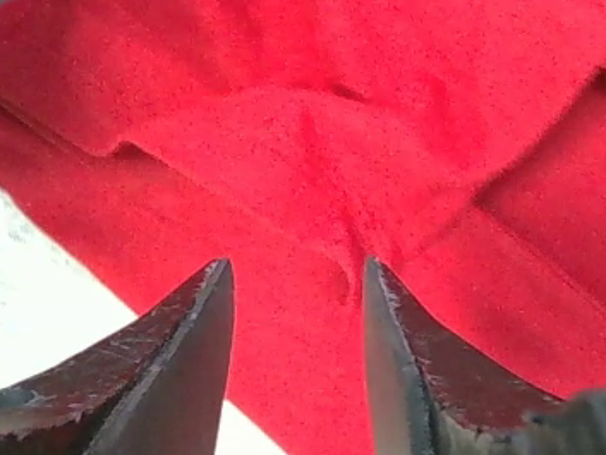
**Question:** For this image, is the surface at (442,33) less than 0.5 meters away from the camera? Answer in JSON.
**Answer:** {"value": true}

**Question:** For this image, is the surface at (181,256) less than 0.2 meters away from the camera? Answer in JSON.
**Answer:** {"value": false}

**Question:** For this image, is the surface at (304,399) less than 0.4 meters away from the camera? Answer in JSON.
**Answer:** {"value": true}

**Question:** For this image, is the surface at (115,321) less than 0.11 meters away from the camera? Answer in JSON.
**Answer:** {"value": false}

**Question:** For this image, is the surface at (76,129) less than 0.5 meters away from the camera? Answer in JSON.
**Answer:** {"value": true}

